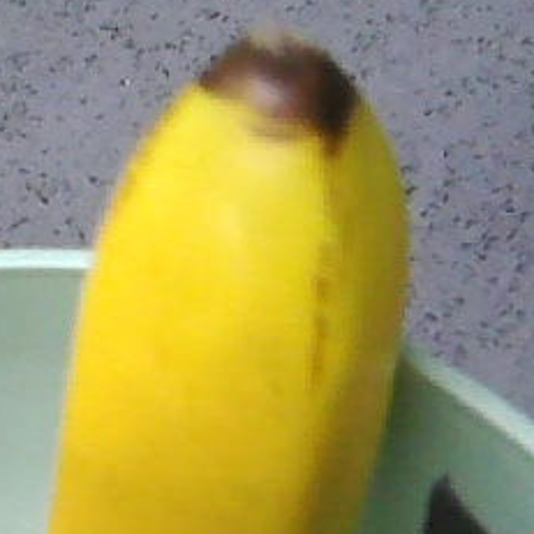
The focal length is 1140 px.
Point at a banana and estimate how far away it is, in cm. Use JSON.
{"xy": [243, 294], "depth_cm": 11.3}
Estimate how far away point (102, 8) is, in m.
0.32
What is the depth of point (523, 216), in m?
0.27
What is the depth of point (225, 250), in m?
0.11
